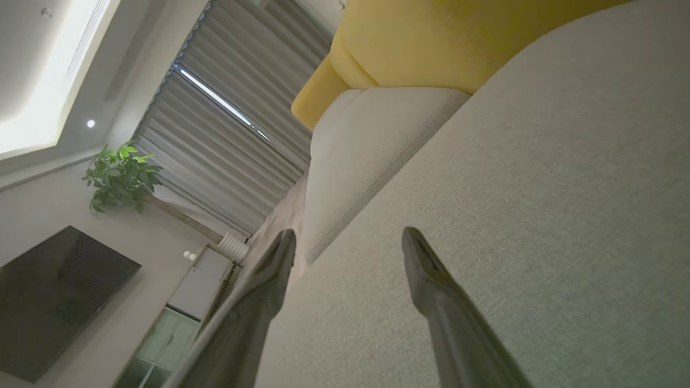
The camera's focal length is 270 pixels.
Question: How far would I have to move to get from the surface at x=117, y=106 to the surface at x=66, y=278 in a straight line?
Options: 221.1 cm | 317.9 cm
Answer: 221.1 cm

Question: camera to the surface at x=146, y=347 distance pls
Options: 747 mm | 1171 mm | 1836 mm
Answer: 1836 mm

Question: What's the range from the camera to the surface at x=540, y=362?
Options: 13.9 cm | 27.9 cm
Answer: 13.9 cm

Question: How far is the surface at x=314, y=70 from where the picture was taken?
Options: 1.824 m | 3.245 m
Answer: 3.245 m

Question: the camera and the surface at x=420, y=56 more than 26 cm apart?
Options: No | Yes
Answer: Yes

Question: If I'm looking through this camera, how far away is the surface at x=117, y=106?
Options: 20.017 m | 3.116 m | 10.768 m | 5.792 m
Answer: 3.116 m

